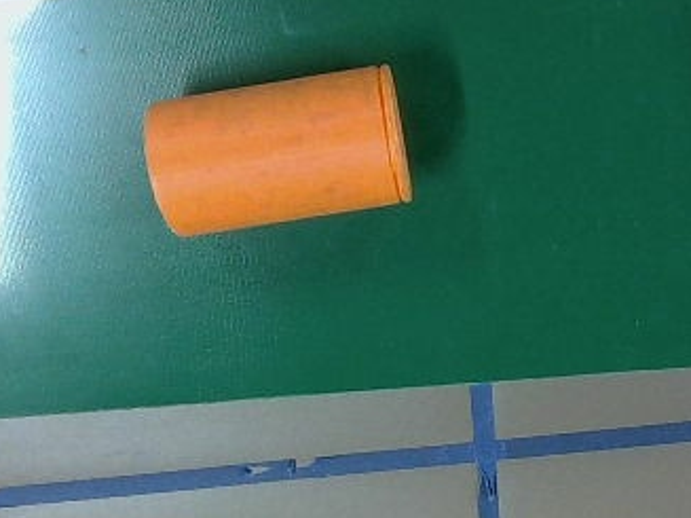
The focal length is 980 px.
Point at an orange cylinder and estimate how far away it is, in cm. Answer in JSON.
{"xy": [292, 149], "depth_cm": 31.6}
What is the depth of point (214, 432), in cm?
44.9
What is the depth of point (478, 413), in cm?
44.9
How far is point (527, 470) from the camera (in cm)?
45.7
